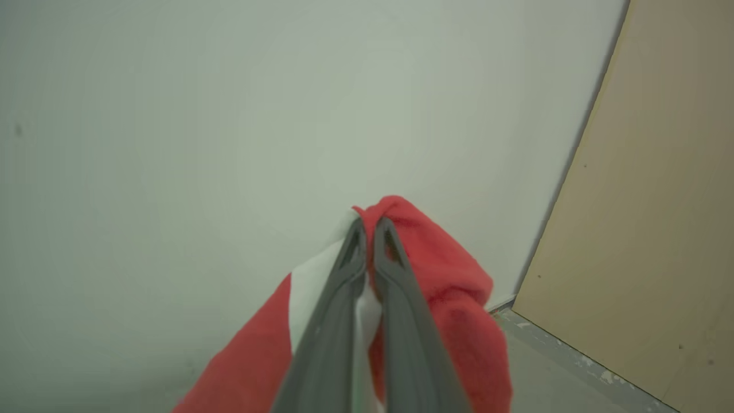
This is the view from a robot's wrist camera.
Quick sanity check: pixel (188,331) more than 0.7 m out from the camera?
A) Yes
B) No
B) No
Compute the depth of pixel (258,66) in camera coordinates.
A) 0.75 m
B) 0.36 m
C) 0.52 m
B) 0.36 m
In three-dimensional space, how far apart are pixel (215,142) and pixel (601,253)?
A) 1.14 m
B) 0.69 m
A) 1.14 m
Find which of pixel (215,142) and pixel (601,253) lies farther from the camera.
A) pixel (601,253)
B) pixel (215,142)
A) pixel (601,253)
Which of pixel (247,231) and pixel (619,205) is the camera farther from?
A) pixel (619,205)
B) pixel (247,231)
A) pixel (619,205)
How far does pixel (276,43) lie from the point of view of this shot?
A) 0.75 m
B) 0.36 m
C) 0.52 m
B) 0.36 m
